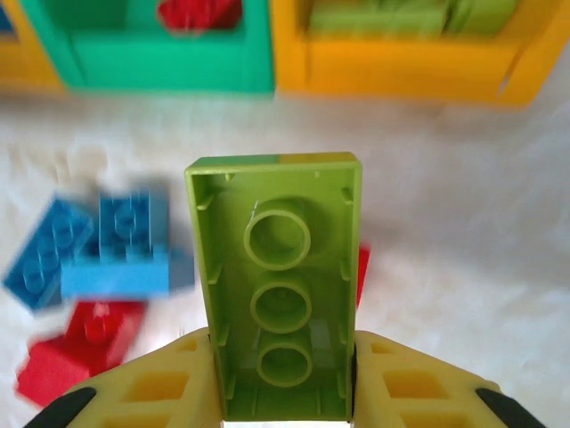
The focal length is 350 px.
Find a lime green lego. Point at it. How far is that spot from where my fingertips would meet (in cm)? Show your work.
Where the fingertips would meet: at (287, 350), depth ≈ 9.3 cm
Lime green lego: at (276, 218), depth ≈ 7.4 cm
Forward = object depth − fingertip depth = 7.4 − 9.3 = -1.9 cm
Right of the fingertips ≈ -0.2 cm
Down from the fingertips ≈ -3.5 cm
Straight-line distance = √(forward² + right² + down²) = √((-1.9)² + (-0.2)² + (-3.5)²) = 4.0 cm
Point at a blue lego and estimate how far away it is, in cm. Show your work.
Location: (66, 227)
Opposite edges: (23, 303), (83, 209)
Span in pixels = √((83 − 23)² + (303 − 209)²) = 112 px
Physical span ≈ 6.5 cm
Distance from the camera = focal length × physical span / span in pixels = 350 × 6.5 / 112 = 20.3 cm
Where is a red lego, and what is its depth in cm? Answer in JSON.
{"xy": [98, 339], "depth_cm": 19.3}
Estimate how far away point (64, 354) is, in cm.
18.7
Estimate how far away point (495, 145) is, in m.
0.188
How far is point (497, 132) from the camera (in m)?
0.188
